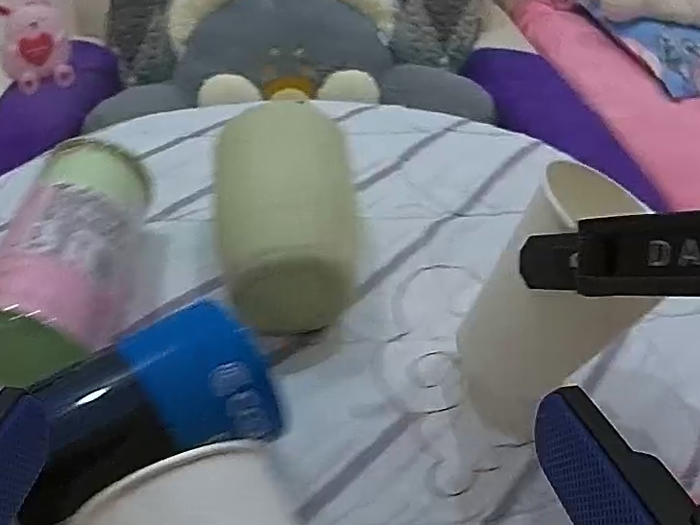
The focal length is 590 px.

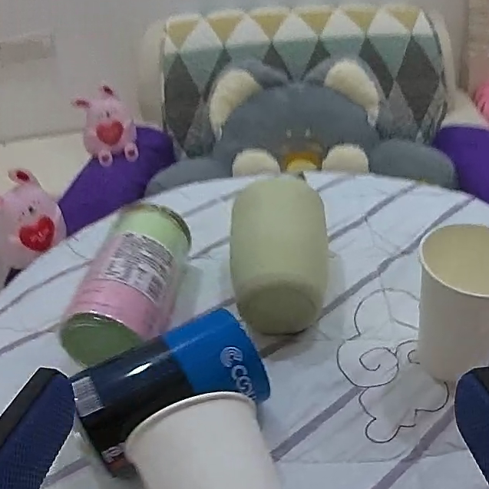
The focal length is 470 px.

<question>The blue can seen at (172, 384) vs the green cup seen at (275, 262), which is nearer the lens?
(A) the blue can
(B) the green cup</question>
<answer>A</answer>
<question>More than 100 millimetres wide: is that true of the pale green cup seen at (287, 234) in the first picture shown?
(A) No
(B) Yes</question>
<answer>A</answer>
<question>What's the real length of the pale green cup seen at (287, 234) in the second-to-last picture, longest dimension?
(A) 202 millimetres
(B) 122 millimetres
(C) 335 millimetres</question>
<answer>B</answer>
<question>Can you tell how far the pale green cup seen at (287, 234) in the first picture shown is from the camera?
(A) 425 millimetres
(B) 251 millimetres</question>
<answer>B</answer>
